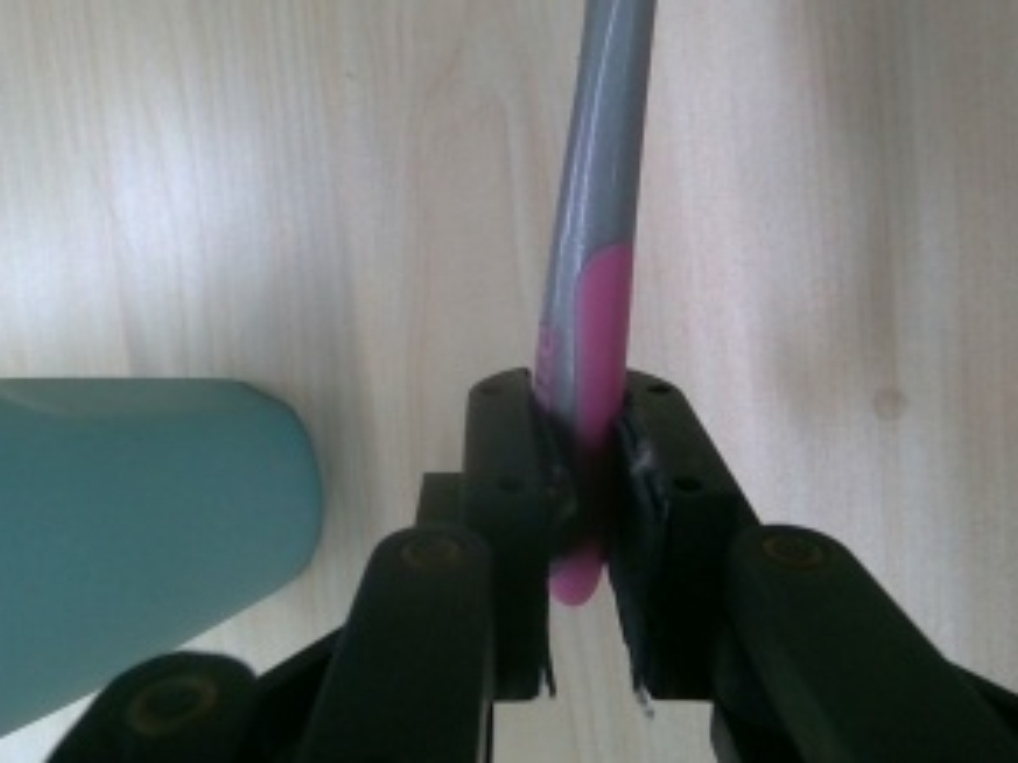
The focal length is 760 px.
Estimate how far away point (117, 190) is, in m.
0.28
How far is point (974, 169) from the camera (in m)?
0.14
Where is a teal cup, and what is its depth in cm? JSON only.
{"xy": [61, 516], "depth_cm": 16.2}
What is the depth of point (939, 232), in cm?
14.1
